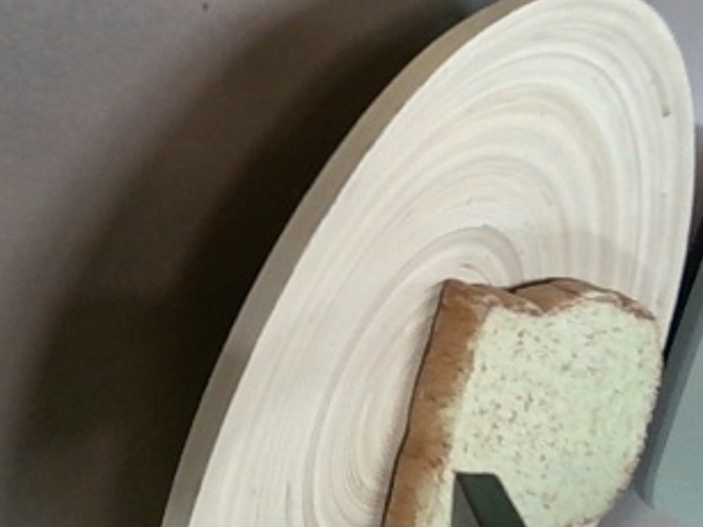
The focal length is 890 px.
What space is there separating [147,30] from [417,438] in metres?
0.17

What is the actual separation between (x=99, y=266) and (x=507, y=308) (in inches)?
5.72

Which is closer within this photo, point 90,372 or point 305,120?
point 90,372

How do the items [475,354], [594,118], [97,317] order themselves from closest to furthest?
[97,317] < [475,354] < [594,118]

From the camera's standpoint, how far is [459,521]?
0.15 metres

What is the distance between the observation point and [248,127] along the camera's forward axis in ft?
0.76

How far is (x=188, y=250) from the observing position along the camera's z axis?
0.23 m

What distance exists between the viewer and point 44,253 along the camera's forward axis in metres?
0.19

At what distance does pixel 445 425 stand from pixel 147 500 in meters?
0.10

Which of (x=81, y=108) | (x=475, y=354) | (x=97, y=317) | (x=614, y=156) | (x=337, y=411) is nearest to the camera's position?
(x=81, y=108)

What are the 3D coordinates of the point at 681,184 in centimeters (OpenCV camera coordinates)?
(13.8, -3.4, 39.0)

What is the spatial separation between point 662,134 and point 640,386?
10.4cm

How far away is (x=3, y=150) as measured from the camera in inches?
6.91

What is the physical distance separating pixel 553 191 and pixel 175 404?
6.35 inches

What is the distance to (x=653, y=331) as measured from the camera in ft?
1.26

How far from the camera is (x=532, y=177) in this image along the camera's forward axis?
0.31m

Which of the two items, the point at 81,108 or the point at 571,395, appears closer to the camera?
the point at 81,108

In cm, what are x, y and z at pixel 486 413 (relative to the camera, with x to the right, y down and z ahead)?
(4.4, 5.0, 30.9)

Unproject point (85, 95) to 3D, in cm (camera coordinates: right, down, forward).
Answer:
(-5.8, -3.7, 18.7)

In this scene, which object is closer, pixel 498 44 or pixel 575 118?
pixel 498 44

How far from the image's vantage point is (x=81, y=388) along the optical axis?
0.21 metres

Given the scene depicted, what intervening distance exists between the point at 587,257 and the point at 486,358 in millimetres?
92

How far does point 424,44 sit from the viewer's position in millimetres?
282
